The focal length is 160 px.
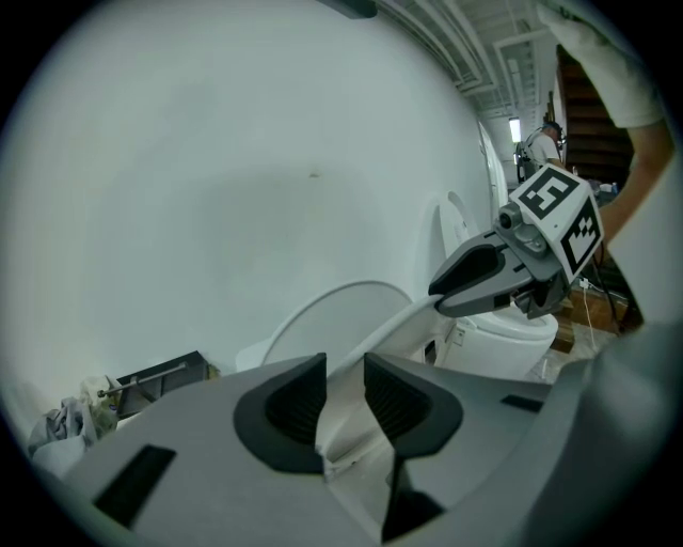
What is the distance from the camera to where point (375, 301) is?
0.822 ft

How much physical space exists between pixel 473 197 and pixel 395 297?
160.8 cm

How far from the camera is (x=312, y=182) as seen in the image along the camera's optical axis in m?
0.383

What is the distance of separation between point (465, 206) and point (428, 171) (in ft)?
1.081

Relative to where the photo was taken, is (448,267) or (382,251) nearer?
(448,267)

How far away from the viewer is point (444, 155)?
766 mm

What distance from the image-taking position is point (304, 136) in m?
0.345

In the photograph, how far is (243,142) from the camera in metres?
0.274

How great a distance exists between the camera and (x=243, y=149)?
0.278m

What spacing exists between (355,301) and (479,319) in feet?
2.287

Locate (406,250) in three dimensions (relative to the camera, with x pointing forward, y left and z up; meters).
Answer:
(0.643, -0.272, 0.098)

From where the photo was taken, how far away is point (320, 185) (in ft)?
1.302

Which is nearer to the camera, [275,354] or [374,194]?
[275,354]

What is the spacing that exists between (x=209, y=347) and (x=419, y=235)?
0.860 meters

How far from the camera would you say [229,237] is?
1.001 feet

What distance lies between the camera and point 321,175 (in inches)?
15.47

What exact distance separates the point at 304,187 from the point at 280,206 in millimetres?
83

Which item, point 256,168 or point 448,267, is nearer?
point 448,267

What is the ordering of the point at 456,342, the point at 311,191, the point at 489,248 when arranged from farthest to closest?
1. the point at 456,342
2. the point at 311,191
3. the point at 489,248

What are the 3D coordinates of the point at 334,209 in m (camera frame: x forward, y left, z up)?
(0.433, 0.018, 0.179)

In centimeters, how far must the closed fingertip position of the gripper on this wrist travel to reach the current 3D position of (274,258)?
31.9

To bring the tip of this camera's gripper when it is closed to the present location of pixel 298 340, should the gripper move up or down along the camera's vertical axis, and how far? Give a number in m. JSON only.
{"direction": "down", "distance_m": 0.029}

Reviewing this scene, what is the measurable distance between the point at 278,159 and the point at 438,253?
0.865 m

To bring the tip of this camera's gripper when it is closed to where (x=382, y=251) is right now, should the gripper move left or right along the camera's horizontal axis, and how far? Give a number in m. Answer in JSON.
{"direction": "right", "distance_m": 0.141}

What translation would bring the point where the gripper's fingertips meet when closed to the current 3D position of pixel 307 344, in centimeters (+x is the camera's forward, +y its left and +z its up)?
(8.4, 5.0, -3.7)

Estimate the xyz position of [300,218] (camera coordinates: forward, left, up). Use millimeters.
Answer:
(384, 102, 139)

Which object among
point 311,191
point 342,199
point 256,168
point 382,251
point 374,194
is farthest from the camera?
point 382,251
